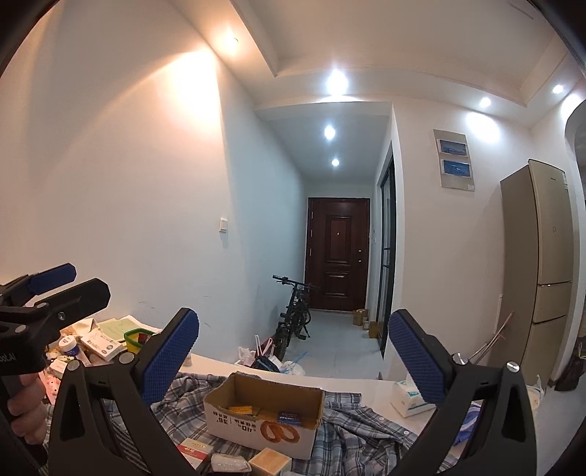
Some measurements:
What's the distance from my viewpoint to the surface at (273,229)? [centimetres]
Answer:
I'd say 254.7 centimetres.
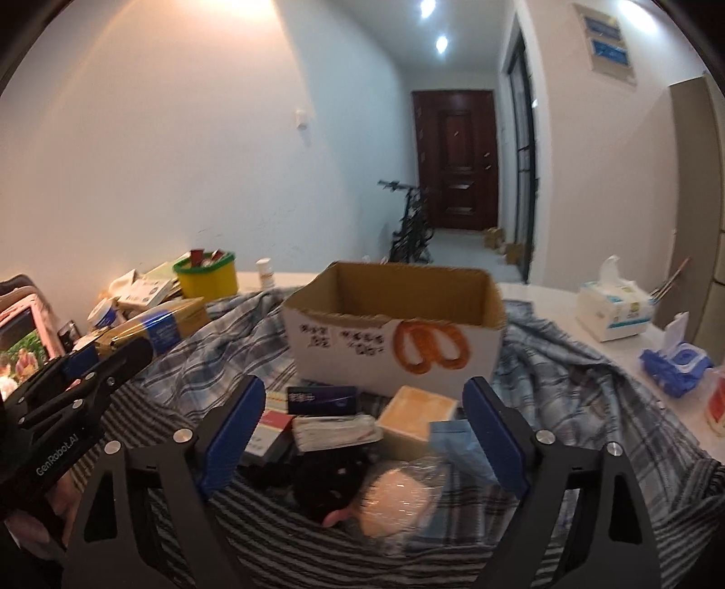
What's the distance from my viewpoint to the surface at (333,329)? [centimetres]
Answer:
I'd say 26.1 centimetres.
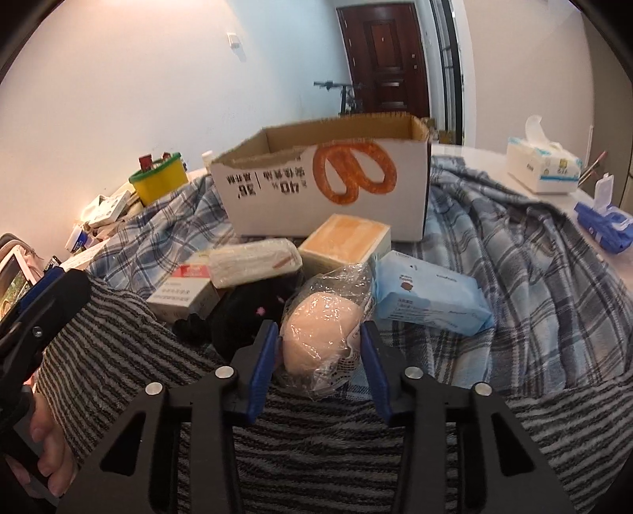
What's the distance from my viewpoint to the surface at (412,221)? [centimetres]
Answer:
I'd say 19.4 centimetres.
